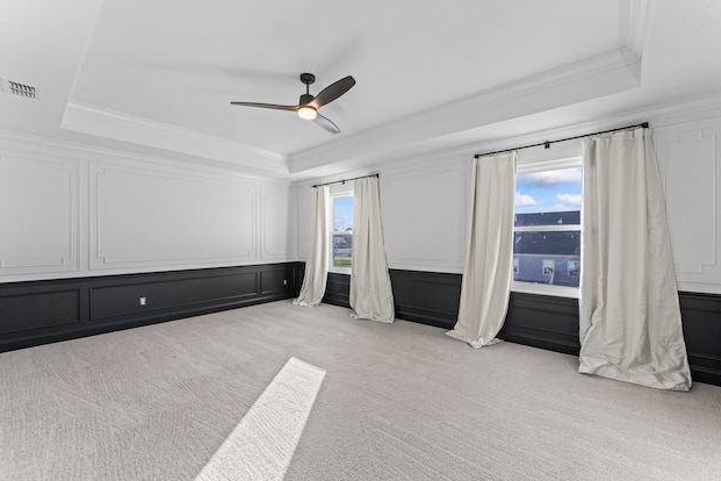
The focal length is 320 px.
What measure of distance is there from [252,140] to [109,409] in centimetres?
344

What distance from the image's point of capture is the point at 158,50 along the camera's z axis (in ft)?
7.79

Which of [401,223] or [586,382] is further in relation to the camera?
[401,223]

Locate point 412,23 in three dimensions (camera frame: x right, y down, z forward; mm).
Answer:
(343, -1428, 2108)

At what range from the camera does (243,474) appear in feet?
5.32

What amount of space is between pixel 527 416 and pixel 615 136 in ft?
8.46

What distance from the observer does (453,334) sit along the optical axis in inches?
154

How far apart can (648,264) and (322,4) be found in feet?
10.9

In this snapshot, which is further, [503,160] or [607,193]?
[503,160]

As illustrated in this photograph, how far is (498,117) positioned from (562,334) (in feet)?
7.54

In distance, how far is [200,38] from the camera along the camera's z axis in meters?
2.24

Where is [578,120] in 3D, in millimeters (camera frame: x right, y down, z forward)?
(2051, -1132, 3030)

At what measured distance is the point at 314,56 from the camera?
2.45 meters

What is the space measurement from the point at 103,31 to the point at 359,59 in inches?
69.5

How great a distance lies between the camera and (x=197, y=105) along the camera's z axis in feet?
10.9

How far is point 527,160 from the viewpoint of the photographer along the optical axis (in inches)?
141

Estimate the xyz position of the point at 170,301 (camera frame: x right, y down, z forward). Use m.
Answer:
(-2.74, 0.87, 4.60)

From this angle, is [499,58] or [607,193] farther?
[607,193]

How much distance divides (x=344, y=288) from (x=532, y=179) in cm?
333

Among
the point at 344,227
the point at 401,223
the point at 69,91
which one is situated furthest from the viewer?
the point at 344,227

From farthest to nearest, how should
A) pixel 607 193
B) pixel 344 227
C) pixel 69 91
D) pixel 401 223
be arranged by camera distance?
pixel 344 227
pixel 401 223
pixel 607 193
pixel 69 91

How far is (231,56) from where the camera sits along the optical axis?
2.47 meters

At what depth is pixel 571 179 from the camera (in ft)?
11.4
